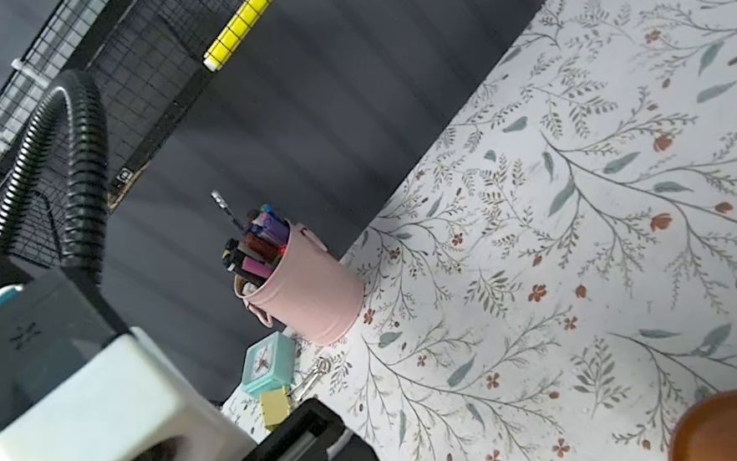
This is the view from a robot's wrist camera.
Prompt: How far back from the lens is the surface at <290, 367>?
Response: About 66.3 centimeters.

Prompt: How far back from the lens is the surface at <714, 151>?
Response: About 42.1 centimeters.

Prompt: How far back from the lens is the surface at <701, 362>?
Response: About 34.4 centimeters.

Prompt: How far back from the lens is the surface at <477, 143>?
Response: About 64.5 centimeters.

Prompt: How far back from the lens is the surface at <716, 321>?
Response: About 35.1 centimeters.

Prompt: How far back from the lens is the surface at <350, 12>?
Response: About 68.7 centimeters.

Prompt: How far back from the lens is the surface at <452, 341>?
Response: About 50.9 centimeters from the camera.

